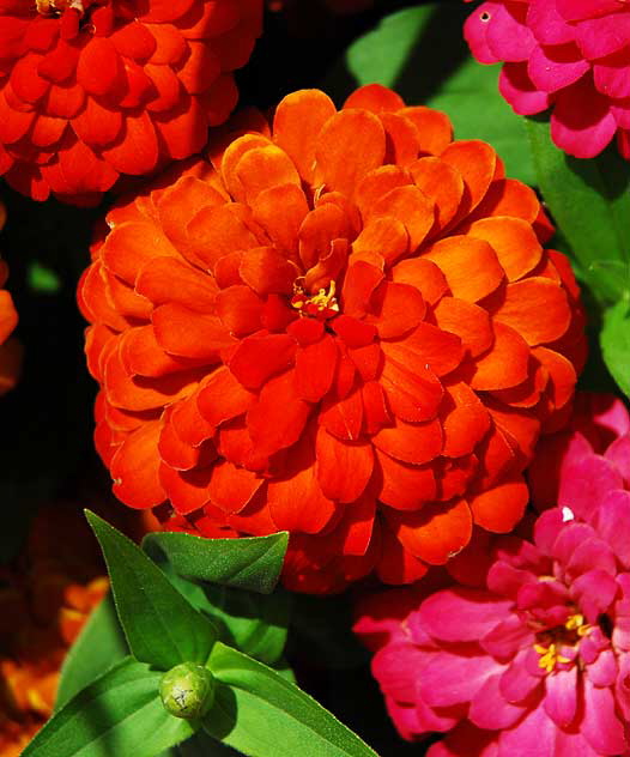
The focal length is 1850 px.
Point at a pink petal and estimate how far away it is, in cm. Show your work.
Position in the image: (461, 613)
Edge pixels: (420, 617), (509, 607)
Apparent size = sqrt((509 - 420)^2 + (617 - 607)^2) = 90 px
Real size: about 1.4 cm
Distance from the camera = focal length * real size / apparent size = 1850 * 1.4 / 90 = 28.8 cm
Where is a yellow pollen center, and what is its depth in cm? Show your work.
Position in the image: (559, 639)
Edge pixels: (538, 666), (583, 616)
Apparent size = sqrt((583 - 538)^2 + (666 - 616)^2) = 67 px
Real size: about 1.1 cm
Distance from the camera = focal length * real size / apparent size = 1850 * 1.1 / 67 = 30.4 cm
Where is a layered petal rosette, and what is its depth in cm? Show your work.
Position in the image: (331, 340)
Edge pixels: (97, 376), (575, 301)
Apparent size = sqrt((575 - 97)^2 + (376 - 301)^2) = 484 px
Real size: about 7.3 cm
Distance from the camera = focal length * real size / apparent size = 1850 * 7.3 / 484 = 27.9 cm
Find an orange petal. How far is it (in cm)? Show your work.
Position in the image: (302, 126)
Edge pixels: (300, 174), (308, 90)
Apparent size = sqrt((308 - 300)^2 + (174 - 90)^2) = 84 px
Real size: about 1.3 cm
Distance from the camera = focal length * real size / apparent size = 1850 * 1.3 / 84 = 28.6 cm
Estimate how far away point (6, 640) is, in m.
0.355
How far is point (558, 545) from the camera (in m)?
0.291
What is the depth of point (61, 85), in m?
0.281
